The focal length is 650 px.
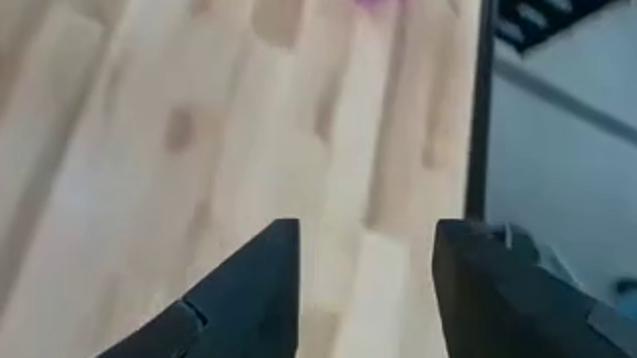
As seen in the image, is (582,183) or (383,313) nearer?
(383,313)

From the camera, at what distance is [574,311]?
7.3 cm

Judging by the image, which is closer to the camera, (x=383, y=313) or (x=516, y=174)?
(x=383, y=313)

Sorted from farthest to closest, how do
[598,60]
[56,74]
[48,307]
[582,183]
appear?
[598,60]
[582,183]
[56,74]
[48,307]

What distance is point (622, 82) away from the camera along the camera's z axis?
7.369 ft

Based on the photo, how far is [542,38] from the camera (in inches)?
35.25

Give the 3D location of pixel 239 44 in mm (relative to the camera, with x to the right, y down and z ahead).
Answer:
(-61, -105, 495)

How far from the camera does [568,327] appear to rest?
0.070 meters

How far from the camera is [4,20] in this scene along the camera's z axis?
0.413 meters

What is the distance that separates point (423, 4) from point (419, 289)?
27.1 centimetres

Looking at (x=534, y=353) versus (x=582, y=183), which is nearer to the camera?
(x=534, y=353)

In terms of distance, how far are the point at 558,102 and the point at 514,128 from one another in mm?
253

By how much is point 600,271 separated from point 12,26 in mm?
1831

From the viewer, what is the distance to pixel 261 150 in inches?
18.85

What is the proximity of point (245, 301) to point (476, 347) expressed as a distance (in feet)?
0.110

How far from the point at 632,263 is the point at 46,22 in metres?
1.953

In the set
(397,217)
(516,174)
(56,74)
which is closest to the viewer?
(56,74)

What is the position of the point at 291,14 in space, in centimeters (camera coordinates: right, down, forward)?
(-2.2, -13.6, 52.7)

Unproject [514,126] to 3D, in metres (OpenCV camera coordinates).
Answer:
(0.576, -0.157, 1.888)

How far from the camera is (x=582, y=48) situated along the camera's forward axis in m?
2.192

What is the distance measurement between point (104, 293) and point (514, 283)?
1.177 ft

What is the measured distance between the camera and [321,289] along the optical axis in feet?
1.546

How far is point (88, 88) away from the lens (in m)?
0.428
